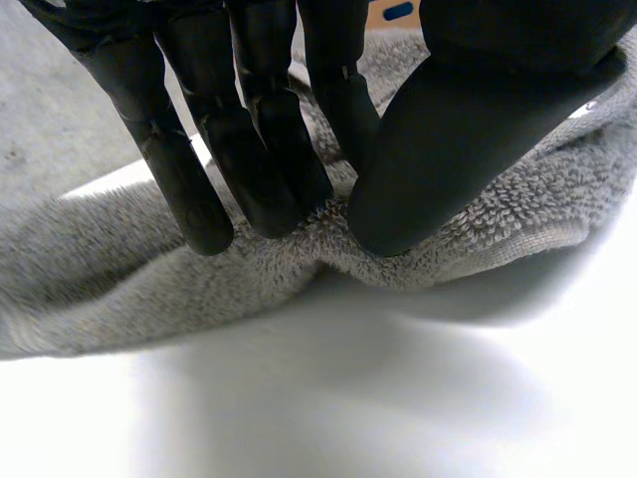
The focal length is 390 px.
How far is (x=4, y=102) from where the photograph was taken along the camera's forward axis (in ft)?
1.76

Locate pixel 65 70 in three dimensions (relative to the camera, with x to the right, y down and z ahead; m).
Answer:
(-0.389, -0.264, 0.592)

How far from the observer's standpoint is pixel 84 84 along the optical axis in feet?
2.02

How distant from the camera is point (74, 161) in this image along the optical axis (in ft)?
2.00

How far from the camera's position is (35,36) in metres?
0.56

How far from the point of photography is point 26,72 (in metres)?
0.55

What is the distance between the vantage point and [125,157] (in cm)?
67.4

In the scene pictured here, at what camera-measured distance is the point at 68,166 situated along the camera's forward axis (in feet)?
1.98

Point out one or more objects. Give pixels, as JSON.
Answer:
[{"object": "towel", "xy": [150, 280]}]

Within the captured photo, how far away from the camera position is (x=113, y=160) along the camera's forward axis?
0.66 metres

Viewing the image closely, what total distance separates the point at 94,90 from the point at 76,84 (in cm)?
2.7

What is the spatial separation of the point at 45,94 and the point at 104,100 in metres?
0.09

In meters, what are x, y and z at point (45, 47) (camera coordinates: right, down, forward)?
(-0.404, -0.288, 0.571)
